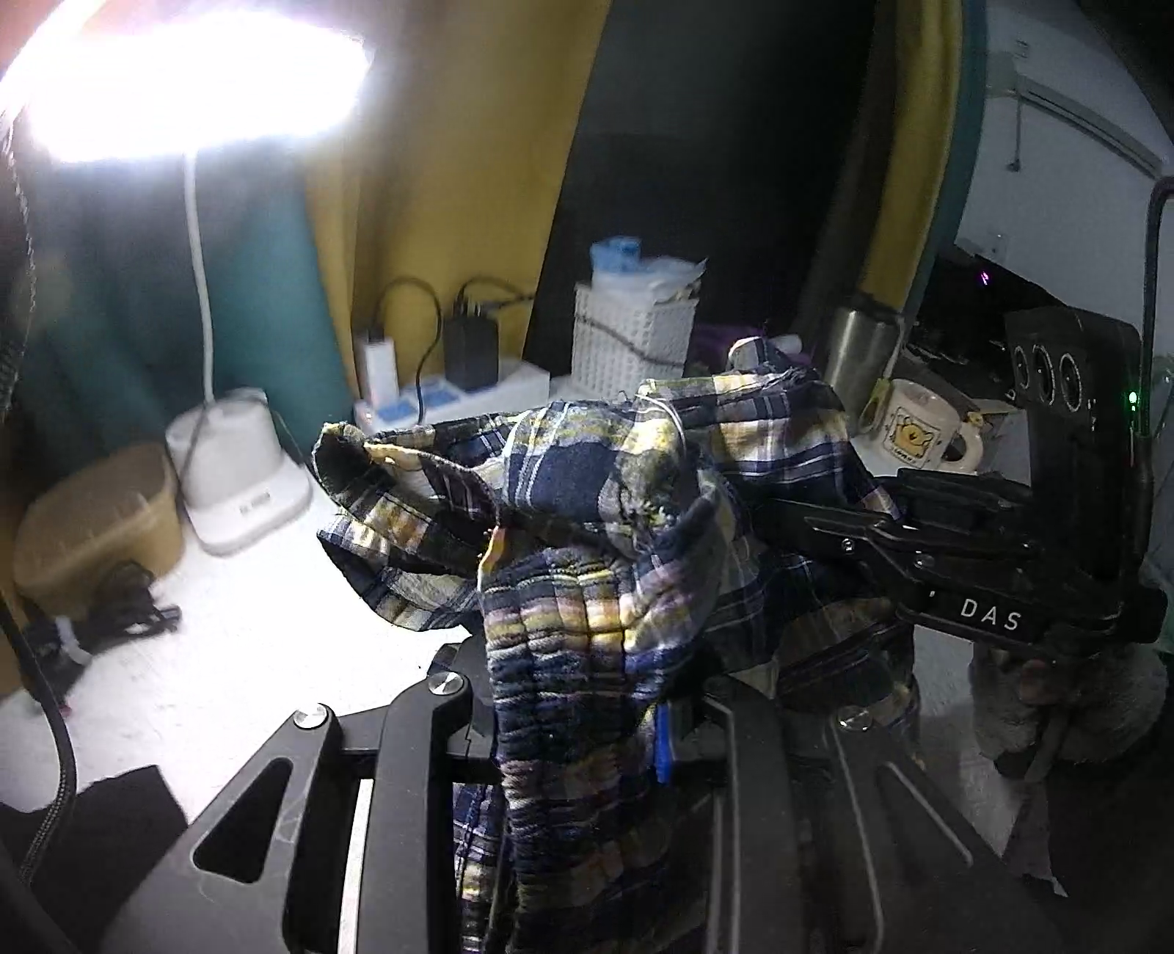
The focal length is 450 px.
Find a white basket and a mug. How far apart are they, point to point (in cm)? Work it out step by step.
White basket: pixel (621, 346), depth ≈ 42.1 cm
Mug: pixel (919, 425), depth ≈ 39.7 cm
Gap across the image ≈ 33.8 cm
Depth gap = 42.1 − 39.7 = 2.4 cm
Straight-line distance = √(gap across the image² + depth gap²) = √(33.8² + 2.4²) = 33.9 cm
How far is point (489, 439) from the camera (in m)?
0.103
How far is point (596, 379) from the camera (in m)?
0.463
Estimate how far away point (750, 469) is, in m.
0.131
